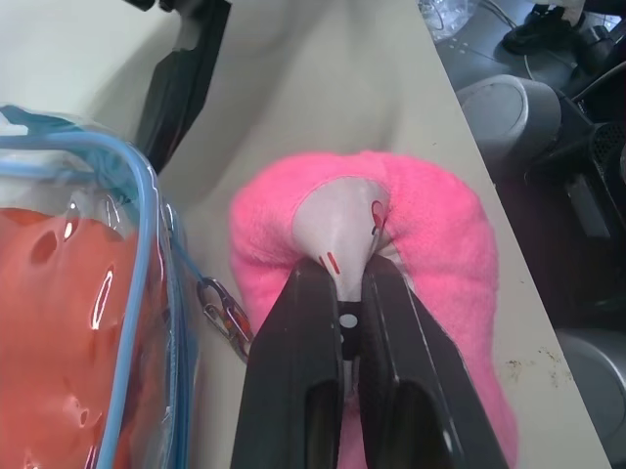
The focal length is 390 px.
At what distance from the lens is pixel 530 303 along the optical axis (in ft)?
0.520

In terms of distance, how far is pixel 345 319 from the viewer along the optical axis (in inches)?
2.97

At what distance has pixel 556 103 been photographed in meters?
0.311

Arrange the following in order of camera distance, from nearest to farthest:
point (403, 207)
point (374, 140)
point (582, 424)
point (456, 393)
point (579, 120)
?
point (456, 393)
point (403, 207)
point (582, 424)
point (374, 140)
point (579, 120)

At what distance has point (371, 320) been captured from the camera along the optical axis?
0.068 meters

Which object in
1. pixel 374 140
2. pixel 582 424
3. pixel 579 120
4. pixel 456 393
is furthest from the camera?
pixel 579 120

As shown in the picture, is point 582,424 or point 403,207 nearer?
point 403,207

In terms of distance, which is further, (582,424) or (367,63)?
(367,63)

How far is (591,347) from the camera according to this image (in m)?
0.263

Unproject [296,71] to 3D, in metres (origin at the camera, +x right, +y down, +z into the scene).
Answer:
(-0.009, -0.093, 0.218)

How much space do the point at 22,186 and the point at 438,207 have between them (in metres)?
0.155

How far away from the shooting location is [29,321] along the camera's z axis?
118 mm

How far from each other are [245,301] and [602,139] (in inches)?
11.03

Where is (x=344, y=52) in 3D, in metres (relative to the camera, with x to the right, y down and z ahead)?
(0.019, -0.108, 0.225)

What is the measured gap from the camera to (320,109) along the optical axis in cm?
20.7

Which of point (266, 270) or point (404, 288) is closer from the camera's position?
point (404, 288)

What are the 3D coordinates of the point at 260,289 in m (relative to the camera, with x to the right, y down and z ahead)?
(-0.014, 0.015, 0.106)

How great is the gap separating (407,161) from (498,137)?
0.265 meters

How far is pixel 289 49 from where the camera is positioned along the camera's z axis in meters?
0.223

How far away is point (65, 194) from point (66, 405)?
7.8 centimetres

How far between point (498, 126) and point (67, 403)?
0.342 m

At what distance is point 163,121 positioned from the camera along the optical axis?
136 mm

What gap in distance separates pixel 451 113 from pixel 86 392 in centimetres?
20.6
